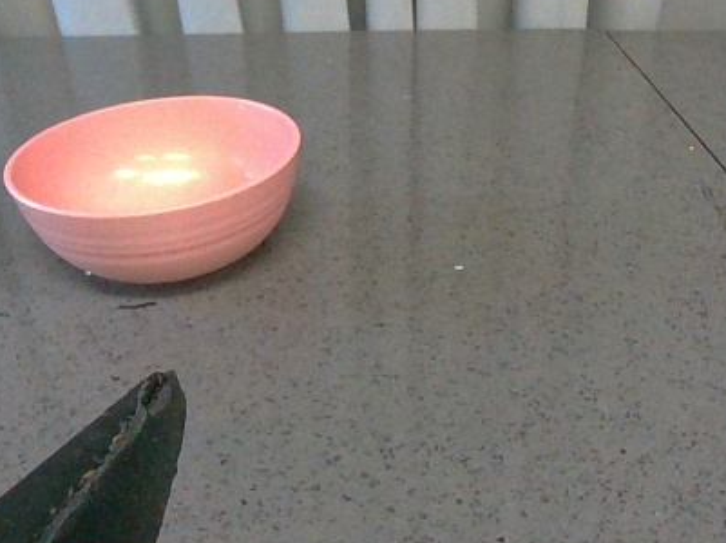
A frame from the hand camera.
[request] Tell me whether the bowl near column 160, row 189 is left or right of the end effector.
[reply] Left
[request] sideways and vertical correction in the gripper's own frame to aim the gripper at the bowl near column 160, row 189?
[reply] Left 13.9 centimetres; down 11.3 centimetres
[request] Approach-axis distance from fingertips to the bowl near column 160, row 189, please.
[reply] Approximately 27.7 centimetres
